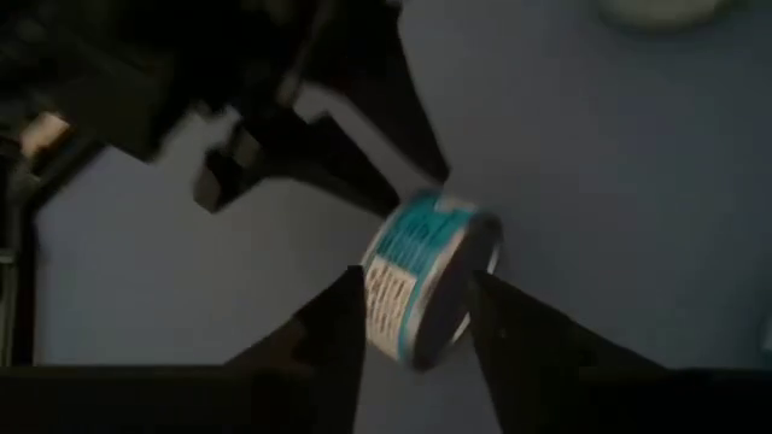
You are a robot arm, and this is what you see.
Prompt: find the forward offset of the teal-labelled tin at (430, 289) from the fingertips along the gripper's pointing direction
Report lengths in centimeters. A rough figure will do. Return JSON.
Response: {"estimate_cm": 3}

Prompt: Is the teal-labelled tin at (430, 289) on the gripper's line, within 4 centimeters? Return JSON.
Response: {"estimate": true}

